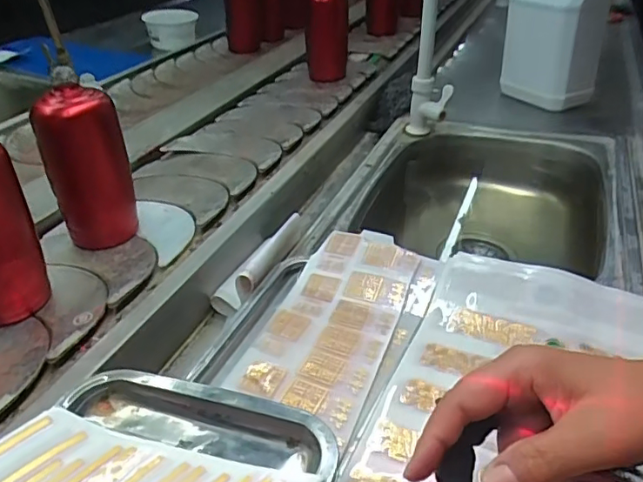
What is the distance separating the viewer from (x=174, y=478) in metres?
0.332

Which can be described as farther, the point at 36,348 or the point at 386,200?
the point at 386,200

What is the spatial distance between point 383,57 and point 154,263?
33.32 inches

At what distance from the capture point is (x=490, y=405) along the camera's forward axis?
0.277 metres

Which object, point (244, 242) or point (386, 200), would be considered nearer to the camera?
point (244, 242)

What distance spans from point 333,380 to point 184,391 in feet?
0.422

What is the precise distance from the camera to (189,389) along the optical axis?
0.384 meters

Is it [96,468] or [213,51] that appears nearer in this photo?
[96,468]

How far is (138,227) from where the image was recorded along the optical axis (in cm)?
63.7

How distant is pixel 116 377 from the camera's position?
39.9 centimetres

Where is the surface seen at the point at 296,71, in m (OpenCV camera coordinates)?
(-0.052, -0.348, 1.123)

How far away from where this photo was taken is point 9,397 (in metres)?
0.410

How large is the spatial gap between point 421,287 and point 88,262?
13.95 inches

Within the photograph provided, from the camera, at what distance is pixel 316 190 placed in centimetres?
80.8

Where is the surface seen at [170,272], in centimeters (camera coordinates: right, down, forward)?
(-15.9, 3.3, 56.8)

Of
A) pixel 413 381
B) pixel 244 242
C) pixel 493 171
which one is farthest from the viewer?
pixel 493 171

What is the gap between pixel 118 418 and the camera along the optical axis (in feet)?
1.238

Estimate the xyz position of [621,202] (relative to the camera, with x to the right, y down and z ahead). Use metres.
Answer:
(0.373, -0.048, 0.696)

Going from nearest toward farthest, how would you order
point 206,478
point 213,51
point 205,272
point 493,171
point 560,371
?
point 560,371 < point 206,478 < point 205,272 < point 493,171 < point 213,51

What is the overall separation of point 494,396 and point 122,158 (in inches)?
18.60

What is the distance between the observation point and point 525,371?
0.912 ft

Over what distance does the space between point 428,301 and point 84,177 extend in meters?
0.377

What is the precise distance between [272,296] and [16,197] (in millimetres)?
251
